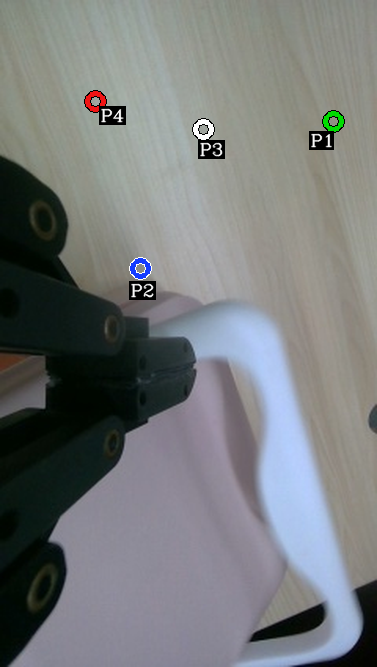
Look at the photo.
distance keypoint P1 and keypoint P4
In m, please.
About 0.212 metres
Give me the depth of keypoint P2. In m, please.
About 0.320 metres
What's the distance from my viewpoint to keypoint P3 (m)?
About 0.296 metres
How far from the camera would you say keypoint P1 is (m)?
About 0.309 metres
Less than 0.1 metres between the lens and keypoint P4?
No
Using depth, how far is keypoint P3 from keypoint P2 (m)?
About 0.132 metres
